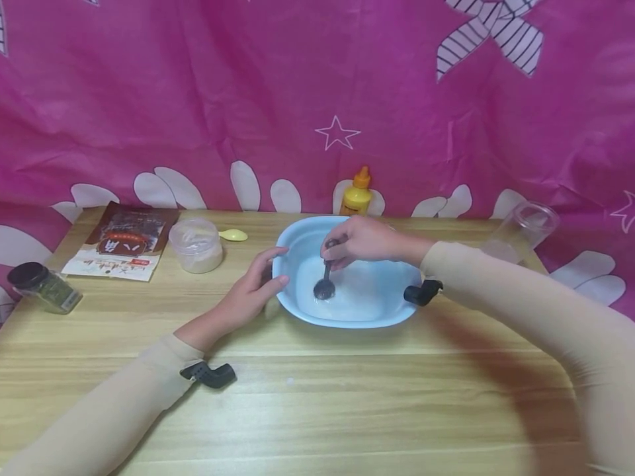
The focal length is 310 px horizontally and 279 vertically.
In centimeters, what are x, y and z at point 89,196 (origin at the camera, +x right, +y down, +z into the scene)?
(-43.7, -8.8, 59.0)

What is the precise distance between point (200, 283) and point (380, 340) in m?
0.347

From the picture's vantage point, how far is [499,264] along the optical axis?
1.219 feet

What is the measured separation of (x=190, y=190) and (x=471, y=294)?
56.5 cm

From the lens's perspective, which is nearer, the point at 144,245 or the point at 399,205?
the point at 144,245

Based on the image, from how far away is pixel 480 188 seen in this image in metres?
0.666

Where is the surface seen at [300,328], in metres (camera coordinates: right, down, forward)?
(-0.029, 0.175, 0.538)

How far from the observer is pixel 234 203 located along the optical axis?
684 mm

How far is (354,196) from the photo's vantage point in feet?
2.056

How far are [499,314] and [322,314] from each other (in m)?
0.287

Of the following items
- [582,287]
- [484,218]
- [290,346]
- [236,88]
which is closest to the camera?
[236,88]

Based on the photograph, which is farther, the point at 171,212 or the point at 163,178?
the point at 171,212

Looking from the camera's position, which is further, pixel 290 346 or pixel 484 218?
pixel 484 218

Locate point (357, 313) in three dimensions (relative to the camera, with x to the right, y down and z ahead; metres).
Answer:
(0.072, 0.151, 0.557)

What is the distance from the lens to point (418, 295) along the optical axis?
17.32 inches

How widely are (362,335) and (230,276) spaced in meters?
0.274

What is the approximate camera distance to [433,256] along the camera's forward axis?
0.402 m

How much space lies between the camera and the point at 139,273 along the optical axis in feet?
1.841

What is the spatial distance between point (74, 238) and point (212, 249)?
11.18 inches

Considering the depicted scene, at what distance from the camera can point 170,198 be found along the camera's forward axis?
0.656m

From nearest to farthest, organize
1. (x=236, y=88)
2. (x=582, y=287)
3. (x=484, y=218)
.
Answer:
(x=236, y=88)
(x=582, y=287)
(x=484, y=218)

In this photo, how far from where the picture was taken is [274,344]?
0.513m

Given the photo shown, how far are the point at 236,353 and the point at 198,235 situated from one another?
26.8 cm
